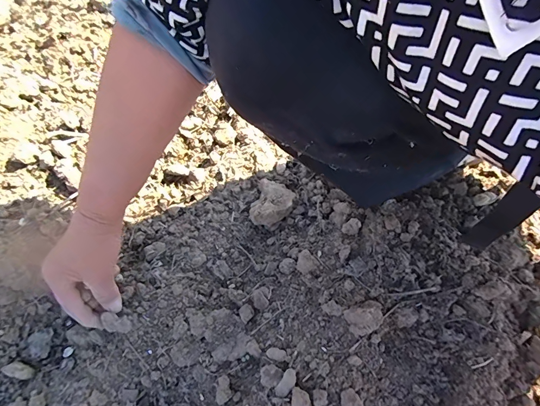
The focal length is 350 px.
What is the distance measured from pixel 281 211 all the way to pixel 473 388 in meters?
0.316

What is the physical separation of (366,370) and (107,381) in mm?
295

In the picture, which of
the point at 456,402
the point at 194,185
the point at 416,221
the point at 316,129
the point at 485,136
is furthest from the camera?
the point at 194,185

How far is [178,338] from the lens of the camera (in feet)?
1.362

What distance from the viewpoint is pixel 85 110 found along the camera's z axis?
1.770 feet

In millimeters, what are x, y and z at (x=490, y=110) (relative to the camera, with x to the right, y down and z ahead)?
(102, -43, 160)

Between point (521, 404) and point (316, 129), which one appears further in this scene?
point (521, 404)

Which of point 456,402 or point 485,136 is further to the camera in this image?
point 456,402

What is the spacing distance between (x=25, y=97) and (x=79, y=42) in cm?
14.0

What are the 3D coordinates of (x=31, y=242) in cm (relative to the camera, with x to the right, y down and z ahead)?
(-29.6, 4.9, 43.4)

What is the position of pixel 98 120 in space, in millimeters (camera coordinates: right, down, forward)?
(-171, -82, 348)

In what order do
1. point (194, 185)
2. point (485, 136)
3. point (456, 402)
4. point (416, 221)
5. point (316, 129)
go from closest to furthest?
1. point (485, 136)
2. point (316, 129)
3. point (456, 402)
4. point (416, 221)
5. point (194, 185)

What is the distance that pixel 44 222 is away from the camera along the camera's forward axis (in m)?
0.447

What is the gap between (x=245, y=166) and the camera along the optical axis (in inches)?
22.63

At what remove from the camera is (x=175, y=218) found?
52.1 centimetres

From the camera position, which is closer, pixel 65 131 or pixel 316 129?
pixel 316 129

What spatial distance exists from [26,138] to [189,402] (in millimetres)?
415

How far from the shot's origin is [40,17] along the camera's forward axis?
0.605 meters

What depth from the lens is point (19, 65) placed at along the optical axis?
21.22 inches

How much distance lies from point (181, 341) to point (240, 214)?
7.86 inches

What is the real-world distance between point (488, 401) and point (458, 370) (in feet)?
0.127

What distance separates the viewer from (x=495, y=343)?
1.337 feet

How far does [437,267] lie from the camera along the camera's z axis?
1.498 ft
